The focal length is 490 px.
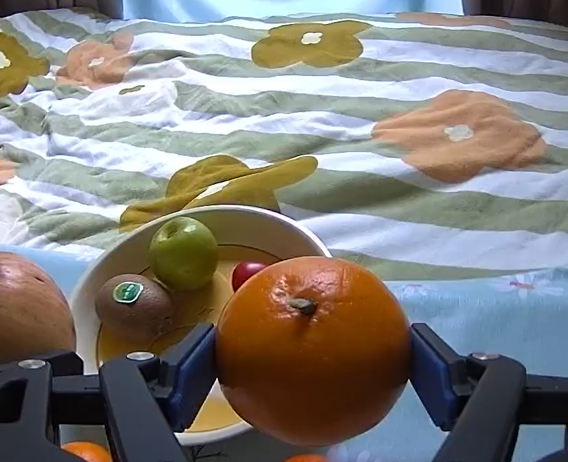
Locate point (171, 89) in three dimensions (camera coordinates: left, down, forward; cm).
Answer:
(24.6, -30.4, 102.5)

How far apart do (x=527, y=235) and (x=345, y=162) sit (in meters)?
0.29

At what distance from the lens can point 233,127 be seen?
0.90m

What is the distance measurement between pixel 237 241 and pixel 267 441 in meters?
0.17

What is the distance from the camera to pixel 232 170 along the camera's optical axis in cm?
79.3

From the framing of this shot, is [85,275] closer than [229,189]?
Yes

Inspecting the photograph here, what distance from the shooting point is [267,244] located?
38.3cm

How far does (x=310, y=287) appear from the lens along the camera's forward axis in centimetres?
12.4

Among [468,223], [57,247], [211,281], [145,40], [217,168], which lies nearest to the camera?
[211,281]

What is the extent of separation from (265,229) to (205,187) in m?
0.41

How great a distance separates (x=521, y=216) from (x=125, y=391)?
64.5 cm

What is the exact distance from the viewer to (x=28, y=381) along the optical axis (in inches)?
3.23

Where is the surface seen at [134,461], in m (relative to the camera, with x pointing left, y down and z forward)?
(0.021, 0.033, 0.063)

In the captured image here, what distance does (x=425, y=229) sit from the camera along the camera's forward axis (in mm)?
641

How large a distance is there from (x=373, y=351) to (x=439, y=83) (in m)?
0.89

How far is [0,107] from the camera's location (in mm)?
1070

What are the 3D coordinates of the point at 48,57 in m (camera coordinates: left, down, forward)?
(0.683, -0.490, 1.253)

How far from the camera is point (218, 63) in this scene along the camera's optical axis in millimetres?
1074

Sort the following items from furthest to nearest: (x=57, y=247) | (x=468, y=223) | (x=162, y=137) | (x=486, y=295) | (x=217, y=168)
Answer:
1. (x=162, y=137)
2. (x=217, y=168)
3. (x=57, y=247)
4. (x=468, y=223)
5. (x=486, y=295)

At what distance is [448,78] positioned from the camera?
0.91m

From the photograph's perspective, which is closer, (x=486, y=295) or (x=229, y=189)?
(x=486, y=295)

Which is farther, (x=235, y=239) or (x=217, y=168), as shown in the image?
(x=217, y=168)

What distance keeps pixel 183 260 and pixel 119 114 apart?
0.76 metres
